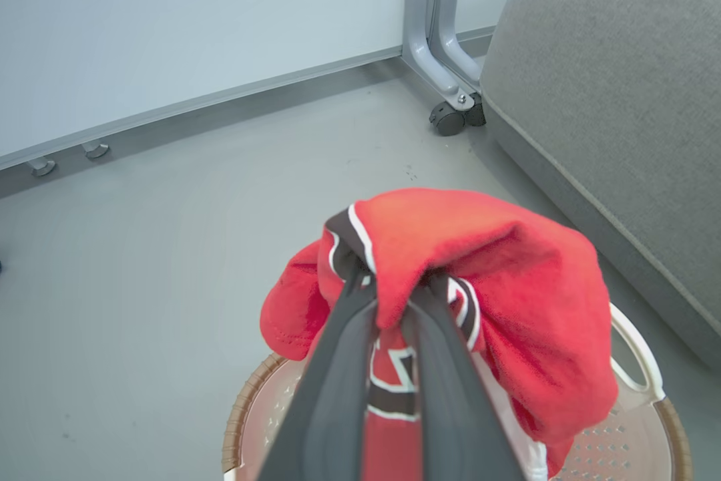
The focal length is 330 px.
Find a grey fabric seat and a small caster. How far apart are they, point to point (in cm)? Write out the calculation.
Grey fabric seat: pixel (646, 95), depth ≈ 29.3 cm
Small caster: pixel (448, 119), depth ≈ 58.1 cm
Difference across the image ≈ 14.6 cm
Depth difference = 58.1 - 29.3 = 28.8 cm
Straight-line distance = √(difference across the image² + depth difference²) = √(14.6² + 28.8²) = 32.3 cm
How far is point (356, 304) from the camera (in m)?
0.074
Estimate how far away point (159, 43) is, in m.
0.445
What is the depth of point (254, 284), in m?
0.440
